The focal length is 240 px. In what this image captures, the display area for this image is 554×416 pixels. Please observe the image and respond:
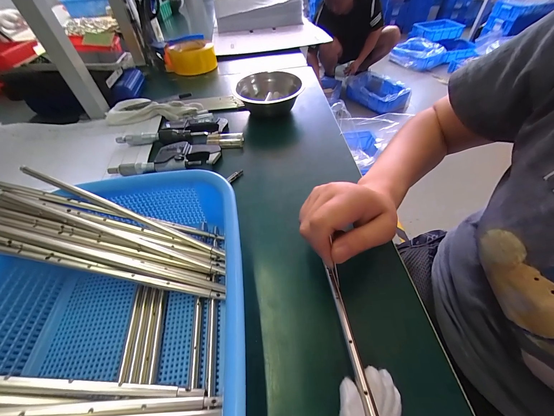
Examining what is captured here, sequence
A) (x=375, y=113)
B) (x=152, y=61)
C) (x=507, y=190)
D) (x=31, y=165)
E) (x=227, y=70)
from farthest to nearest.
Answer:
(x=375, y=113) > (x=227, y=70) > (x=152, y=61) > (x=31, y=165) > (x=507, y=190)

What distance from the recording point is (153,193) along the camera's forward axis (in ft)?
0.862

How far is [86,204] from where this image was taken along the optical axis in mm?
242

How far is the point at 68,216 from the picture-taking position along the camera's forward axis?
225 mm

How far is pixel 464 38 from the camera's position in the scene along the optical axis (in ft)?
6.426

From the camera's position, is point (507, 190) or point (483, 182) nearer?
point (507, 190)

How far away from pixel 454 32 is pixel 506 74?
2.524 metres

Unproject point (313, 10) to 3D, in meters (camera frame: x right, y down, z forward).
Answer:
(0.314, -1.719, 2.128)

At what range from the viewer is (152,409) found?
166 millimetres

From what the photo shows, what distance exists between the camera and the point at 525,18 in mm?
1703

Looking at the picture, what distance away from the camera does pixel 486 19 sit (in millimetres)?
1859

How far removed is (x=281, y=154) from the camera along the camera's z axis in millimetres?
432

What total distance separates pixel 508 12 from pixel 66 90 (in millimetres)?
2673

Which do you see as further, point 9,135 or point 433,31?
point 433,31

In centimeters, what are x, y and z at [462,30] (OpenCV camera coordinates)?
(148.1, -141.2, 194.3)

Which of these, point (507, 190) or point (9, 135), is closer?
point (507, 190)

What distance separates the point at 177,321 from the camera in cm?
22.9

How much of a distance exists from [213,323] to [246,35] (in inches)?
33.59

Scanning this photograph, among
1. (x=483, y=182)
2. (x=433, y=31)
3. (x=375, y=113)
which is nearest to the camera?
(x=483, y=182)

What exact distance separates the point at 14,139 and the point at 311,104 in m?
0.528

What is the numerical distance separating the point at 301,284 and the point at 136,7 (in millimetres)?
697

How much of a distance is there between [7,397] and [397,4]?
115.93 inches

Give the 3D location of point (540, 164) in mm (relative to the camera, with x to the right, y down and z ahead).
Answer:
(200, -33, 185)
